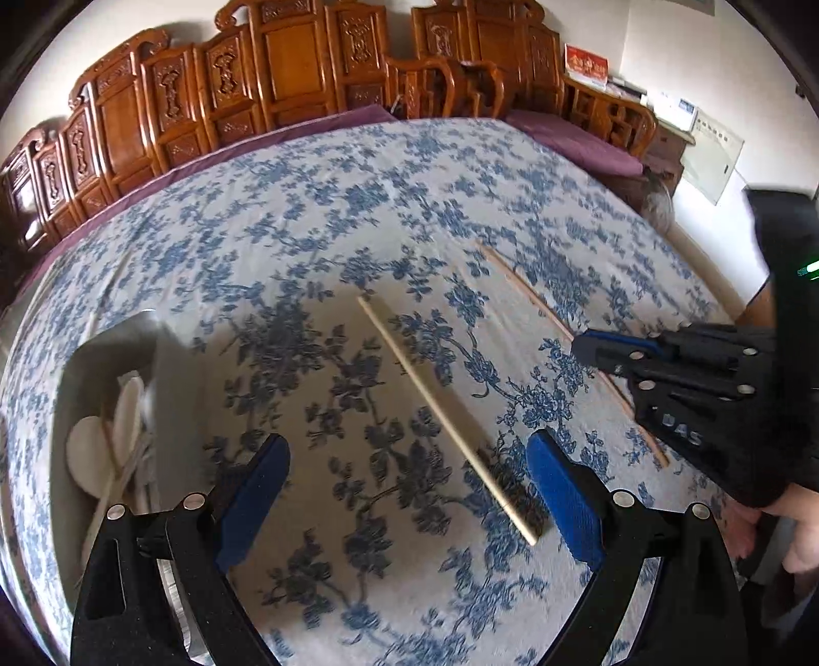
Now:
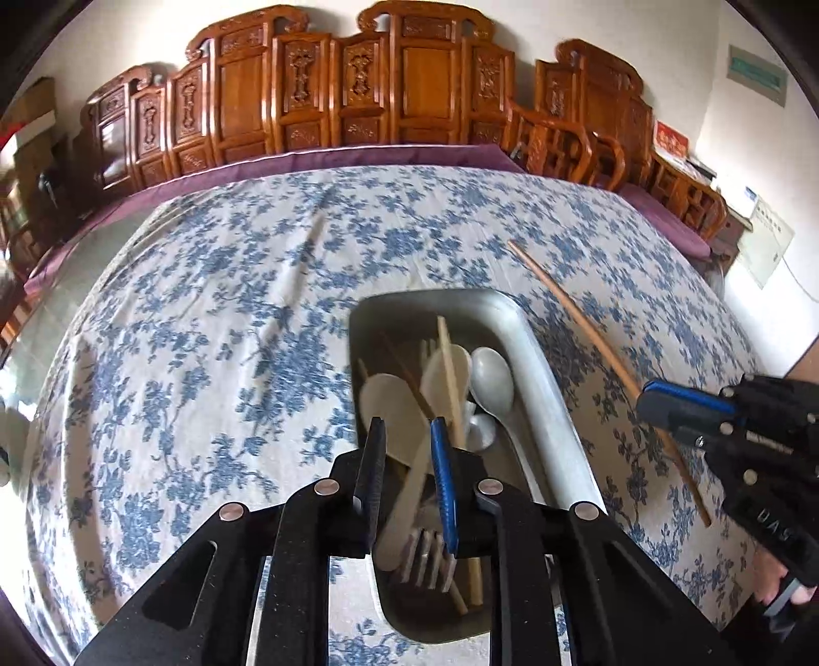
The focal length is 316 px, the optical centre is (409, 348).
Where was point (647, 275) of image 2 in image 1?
[498, 198]
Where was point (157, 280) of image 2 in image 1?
[34, 349]
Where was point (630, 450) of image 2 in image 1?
[362, 490]
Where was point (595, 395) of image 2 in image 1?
[311, 406]
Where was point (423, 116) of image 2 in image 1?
[294, 95]
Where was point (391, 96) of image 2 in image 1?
[259, 85]
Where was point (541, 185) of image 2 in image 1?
[379, 131]
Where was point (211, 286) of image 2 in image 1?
[55, 347]
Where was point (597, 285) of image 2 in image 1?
[386, 234]
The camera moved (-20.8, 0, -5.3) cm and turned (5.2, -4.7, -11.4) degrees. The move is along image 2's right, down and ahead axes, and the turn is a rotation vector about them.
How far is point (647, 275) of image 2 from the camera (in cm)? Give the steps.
Match in image 1: (498, 198)
Lens distortion: too large to triangulate
Depth by eye ≈ 36.2 cm
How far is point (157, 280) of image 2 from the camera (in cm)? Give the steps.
Match in image 1: (34, 349)
Lens distortion: too large to triangulate
Depth by eye ≈ 30.0 cm
